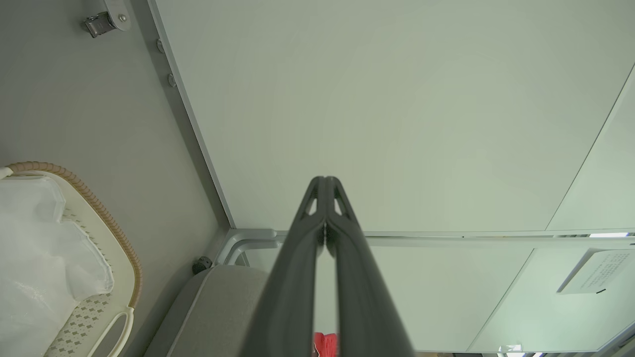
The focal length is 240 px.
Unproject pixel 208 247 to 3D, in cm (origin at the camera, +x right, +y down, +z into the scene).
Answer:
(-40.8, 28.8, 88.0)

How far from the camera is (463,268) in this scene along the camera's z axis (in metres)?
0.951

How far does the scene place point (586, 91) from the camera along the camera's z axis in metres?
0.550

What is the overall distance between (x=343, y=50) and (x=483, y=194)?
0.617 metres

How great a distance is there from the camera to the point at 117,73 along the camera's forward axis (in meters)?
0.528

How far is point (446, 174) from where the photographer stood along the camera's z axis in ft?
2.399

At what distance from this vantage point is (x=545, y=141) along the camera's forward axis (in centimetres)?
63.4

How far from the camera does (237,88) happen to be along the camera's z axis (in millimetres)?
633

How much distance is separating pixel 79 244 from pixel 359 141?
2.091 ft

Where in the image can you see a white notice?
[597,269]

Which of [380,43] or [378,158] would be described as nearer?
[380,43]

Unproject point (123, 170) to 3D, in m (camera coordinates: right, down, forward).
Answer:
(-0.453, 0.002, 0.545)

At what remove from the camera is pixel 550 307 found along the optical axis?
1.048 meters

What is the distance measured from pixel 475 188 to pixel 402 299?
2.146ft

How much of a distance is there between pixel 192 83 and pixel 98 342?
0.577 metres

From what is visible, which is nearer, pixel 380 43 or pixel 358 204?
pixel 380 43

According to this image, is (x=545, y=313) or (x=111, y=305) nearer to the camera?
(x=111, y=305)

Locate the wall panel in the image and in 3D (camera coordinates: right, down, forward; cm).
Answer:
(493, 301), at (79.4, 59.9, 106.0)

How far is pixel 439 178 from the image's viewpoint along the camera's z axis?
2.435 feet
